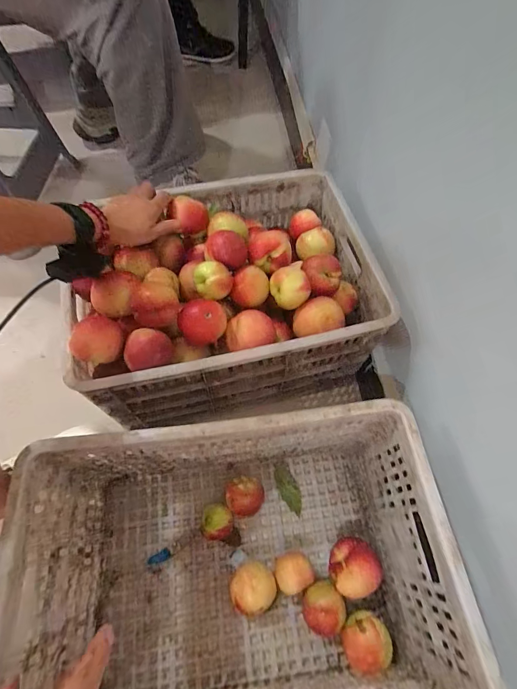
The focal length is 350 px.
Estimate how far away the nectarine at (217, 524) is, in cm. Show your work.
Endpoints: (217, 503), (217, 540)
Real size ≈ 6.2 cm
Apparent size = 540 − 503 = 37 px
Distance from the camera = focal length × real size ÷ apparent size = 350 × 6.2 ÷ 37 = 58.6 cm
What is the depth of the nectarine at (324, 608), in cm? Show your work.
Endpoints: (324, 579), (324, 637)
Real size ≈ 8.9 cm
Apparent size = 637 − 579 = 58 px
Distance from the camera = focal length × real size ÷ apparent size = 350 × 8.9 ÷ 58 = 53.7 cm
